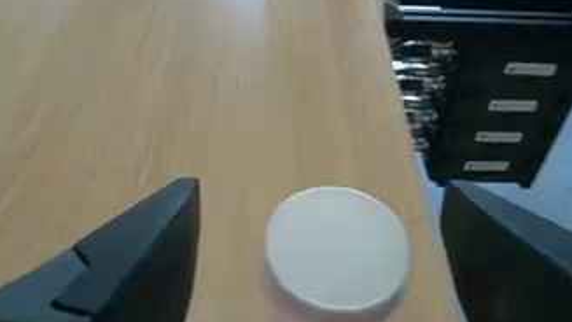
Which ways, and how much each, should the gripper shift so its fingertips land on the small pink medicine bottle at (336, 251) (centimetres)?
right by 0.2 centimetres; down by 0.2 centimetres; back by 0.9 centimetres
